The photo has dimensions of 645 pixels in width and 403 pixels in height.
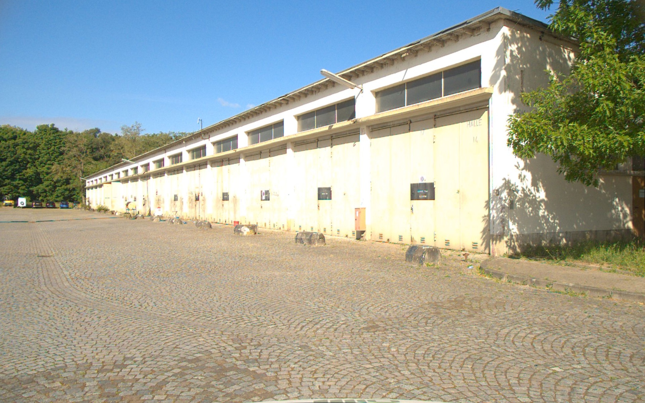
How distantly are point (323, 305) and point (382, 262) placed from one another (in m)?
4.75

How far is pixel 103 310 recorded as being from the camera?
7.97 metres

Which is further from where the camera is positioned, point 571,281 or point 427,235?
point 427,235

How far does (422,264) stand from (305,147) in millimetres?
11432

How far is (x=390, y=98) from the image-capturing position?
18880 mm

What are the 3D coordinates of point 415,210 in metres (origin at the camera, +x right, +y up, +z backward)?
(2.62, -0.36, -16.27)

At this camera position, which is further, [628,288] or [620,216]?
[620,216]

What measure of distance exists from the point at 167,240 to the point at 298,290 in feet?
42.3

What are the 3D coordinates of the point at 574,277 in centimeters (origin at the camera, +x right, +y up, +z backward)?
(449, -138, -987)

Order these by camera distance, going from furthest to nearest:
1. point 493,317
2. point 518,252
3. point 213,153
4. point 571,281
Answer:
point 213,153, point 518,252, point 571,281, point 493,317

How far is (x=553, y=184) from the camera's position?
544 inches

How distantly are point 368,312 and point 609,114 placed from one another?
17.0 ft

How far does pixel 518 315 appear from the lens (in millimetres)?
7390

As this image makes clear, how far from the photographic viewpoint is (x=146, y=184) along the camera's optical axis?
5295cm

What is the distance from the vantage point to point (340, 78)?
19.5 metres

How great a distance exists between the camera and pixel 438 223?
1539 centimetres

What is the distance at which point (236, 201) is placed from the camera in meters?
30.1

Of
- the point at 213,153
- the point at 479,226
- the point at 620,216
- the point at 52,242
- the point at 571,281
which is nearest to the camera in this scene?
the point at 571,281

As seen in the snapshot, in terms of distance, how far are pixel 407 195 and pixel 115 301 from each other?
395 inches

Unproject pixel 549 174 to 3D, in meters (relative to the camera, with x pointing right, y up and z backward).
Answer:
(5.63, 0.57, -13.74)

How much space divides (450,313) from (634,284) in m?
3.94

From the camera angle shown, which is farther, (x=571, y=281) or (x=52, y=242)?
(x=52, y=242)

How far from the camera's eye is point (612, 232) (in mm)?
15000
